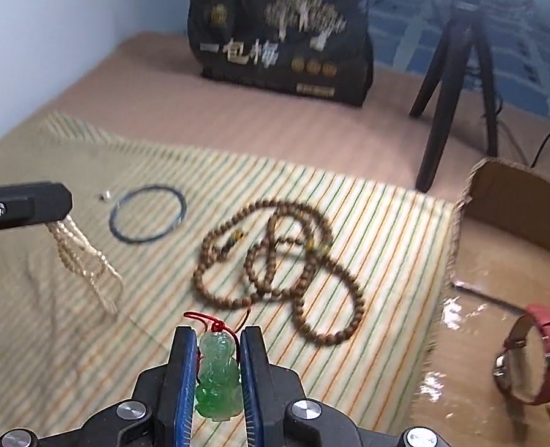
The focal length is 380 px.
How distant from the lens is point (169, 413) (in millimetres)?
73

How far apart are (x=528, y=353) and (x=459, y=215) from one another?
0.114 meters

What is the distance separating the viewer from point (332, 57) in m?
0.396

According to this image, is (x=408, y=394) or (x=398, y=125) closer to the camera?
(x=408, y=394)

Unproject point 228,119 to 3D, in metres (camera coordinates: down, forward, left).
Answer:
(-0.121, 0.424, 0.051)

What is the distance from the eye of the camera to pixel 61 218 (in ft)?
0.477

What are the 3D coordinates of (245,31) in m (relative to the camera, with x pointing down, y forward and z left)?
(-0.239, 0.426, 0.029)

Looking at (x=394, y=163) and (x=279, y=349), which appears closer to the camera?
(x=279, y=349)

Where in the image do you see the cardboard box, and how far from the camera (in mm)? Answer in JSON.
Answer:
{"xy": [532, 226], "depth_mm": 271}

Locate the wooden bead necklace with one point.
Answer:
(281,275)

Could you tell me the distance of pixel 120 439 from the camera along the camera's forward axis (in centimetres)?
6.3

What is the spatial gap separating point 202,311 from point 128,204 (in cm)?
13.9

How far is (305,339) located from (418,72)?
0.476m

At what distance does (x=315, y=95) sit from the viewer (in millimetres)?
443

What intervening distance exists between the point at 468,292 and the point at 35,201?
0.898 feet

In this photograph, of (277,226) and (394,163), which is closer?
(277,226)

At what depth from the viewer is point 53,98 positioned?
502mm

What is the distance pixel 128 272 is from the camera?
0.279 meters

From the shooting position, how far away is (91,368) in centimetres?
22.4
